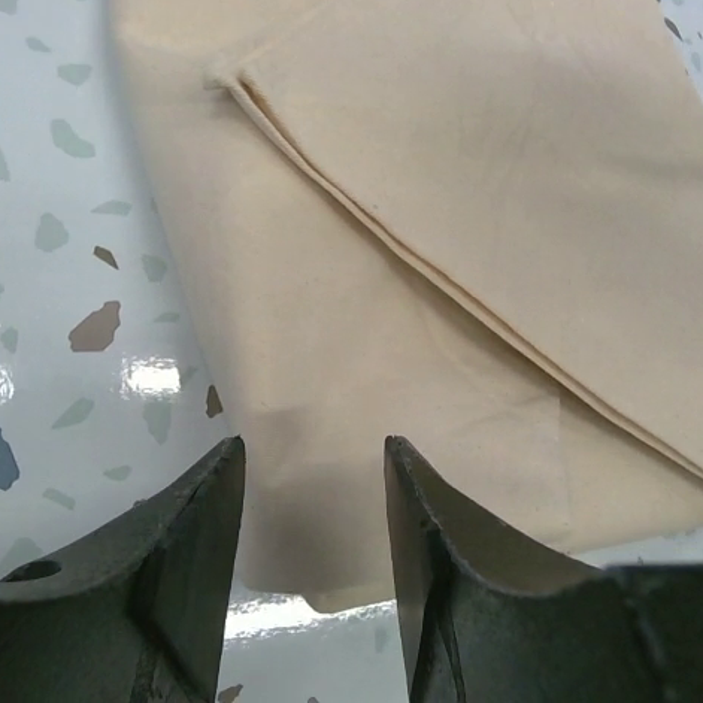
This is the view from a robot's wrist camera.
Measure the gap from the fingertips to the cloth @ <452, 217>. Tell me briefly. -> 10.4 cm, roughly.
